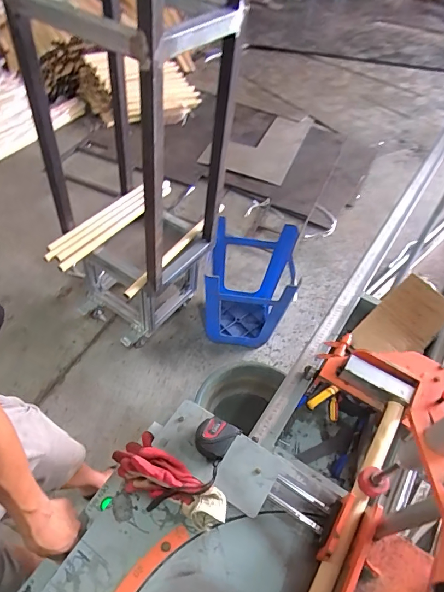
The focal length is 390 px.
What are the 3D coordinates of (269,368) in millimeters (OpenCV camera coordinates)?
(177, 274, 1466)

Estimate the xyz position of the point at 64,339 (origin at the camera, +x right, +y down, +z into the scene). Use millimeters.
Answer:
(-684, 188, 1648)

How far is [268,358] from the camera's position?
165.7 centimetres

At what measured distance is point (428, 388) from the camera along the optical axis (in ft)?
2.63

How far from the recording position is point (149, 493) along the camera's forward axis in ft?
1.96

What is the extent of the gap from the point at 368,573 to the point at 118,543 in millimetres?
380

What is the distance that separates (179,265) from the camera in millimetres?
1366

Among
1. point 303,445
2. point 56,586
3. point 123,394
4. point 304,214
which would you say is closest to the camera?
point 56,586

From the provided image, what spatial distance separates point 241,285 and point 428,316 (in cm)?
107.1

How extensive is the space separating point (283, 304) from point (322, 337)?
0.55 m

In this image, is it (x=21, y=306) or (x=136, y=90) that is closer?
(x=136, y=90)

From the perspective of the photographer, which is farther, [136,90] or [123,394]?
[123,394]

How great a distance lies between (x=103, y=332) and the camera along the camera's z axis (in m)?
1.66

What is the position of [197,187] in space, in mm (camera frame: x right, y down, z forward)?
(-159, -668, 2482)

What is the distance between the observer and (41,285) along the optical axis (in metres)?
1.85

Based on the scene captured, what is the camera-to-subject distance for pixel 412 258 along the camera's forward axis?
7.808 ft

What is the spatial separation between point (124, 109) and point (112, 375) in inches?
37.69

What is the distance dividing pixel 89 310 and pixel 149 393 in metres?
0.47

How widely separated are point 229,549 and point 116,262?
1.01m

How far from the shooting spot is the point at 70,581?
1.715ft

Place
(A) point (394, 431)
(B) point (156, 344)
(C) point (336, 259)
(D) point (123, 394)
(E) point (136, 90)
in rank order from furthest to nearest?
(C) point (336, 259), (B) point (156, 344), (D) point (123, 394), (E) point (136, 90), (A) point (394, 431)

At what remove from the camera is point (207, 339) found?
1678 millimetres

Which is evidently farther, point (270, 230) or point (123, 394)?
point (270, 230)
